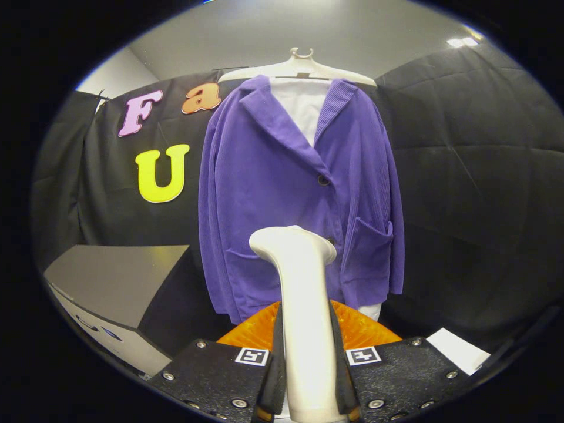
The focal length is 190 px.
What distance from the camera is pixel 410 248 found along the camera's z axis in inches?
28.74

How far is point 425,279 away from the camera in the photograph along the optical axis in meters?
0.623

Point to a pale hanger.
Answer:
(298, 67)

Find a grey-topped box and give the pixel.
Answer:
(114, 282)

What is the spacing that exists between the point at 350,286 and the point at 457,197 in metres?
0.566

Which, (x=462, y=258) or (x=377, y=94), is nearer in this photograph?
(x=462, y=258)

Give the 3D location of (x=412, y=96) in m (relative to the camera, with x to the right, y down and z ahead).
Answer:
(0.576, -0.639, 0.580)

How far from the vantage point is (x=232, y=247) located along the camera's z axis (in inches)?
13.78

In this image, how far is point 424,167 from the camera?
62.2 cm

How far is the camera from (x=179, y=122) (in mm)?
837

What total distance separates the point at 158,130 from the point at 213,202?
883mm

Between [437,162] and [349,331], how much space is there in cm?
79.7

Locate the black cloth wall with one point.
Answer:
(484, 175)

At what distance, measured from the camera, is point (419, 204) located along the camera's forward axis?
674 mm

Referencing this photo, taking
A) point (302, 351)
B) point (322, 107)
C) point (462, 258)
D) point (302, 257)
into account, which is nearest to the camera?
point (302, 351)

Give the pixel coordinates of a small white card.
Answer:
(458, 349)

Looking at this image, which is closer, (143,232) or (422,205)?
(422,205)

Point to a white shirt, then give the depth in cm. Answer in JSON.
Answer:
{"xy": [302, 111], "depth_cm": 33.6}

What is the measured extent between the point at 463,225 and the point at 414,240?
0.890ft

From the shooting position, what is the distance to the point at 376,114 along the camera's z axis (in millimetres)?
337

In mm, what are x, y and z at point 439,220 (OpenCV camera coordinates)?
(613, 32, 573)

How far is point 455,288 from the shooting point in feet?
1.515
